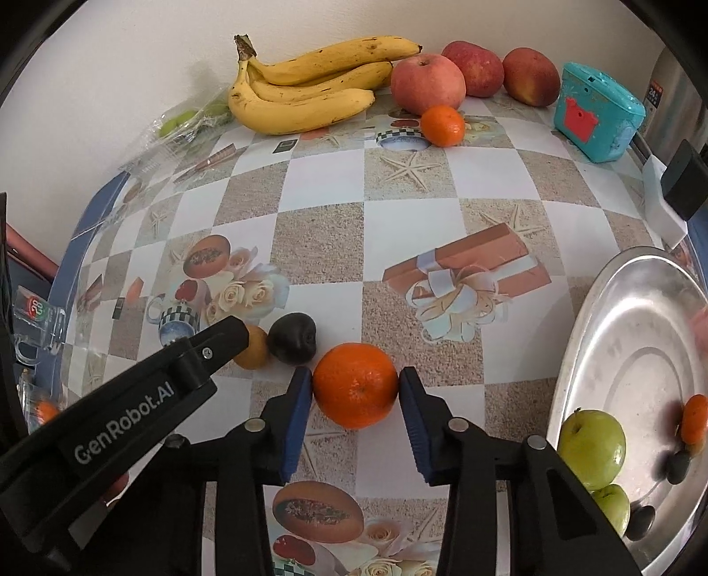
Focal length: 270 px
In this picture, how far from the camera is the surface at 381,274?
=> 15.9 centimeters
Is it the surface at 224,134 or the surface at 485,153 that's farther from the camera?
=> The surface at 224,134
Now find how far the surface at 352,435 is from the surface at 251,447.
=> 7.4 centimeters
What's the depth to the surface at 251,447?
=> 6.7 centimeters
Where along the depth axis is the surface at 352,435, counting from the camera?
=> 13.0 centimeters
How far back from the lens is the surface at 311,531?
=> 11.1 centimeters
I'd like the distance from the camera to the surface at 435,506.
=> 10.7 centimeters
Using depth, how far is the surface at 381,274 from the surface at 311,531?
=> 15.7 centimeters
